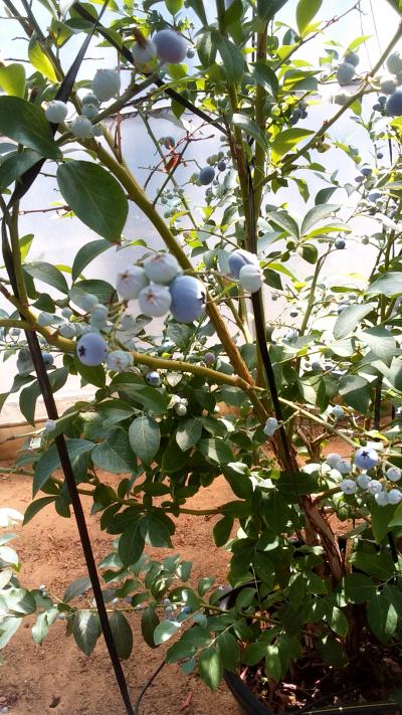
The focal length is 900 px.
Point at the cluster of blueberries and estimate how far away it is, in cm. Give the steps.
Position in the image: (154, 304)
Opposite edges: (65, 336), (256, 257)
Size in pixels = sqrt((256 - 65)^2 + (336 - 257)^2) = 207 px
Actual size: about 7.4 cm
Depth = focal length * actual size / size in pixels = 900 * 7.4 / 207 = 32.2 cm
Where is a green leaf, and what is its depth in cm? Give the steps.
Position in the image: (93, 197)
Opposite edges: (65, 162), (121, 235)
Size in pixels = sqrt((121 - 65)^2 + (235 - 162)^2) = 92 px
Actual size: about 3.8 cm
Depth = focal length * actual size / size in pixels = 900 * 3.8 / 92 = 37.2 cm
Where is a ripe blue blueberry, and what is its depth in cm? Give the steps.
Position in the image: (187, 299)
Opposite edges: (187, 276), (187, 322)
Size in pixels = 322 - 276 = 46 px
Actual size: about 1.6 cm
Depth = focal length * actual size / size in pixels = 900 * 1.6 / 46 = 31.3 cm
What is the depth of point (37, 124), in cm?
36.9
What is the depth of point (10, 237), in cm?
42.9
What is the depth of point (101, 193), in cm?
37.7
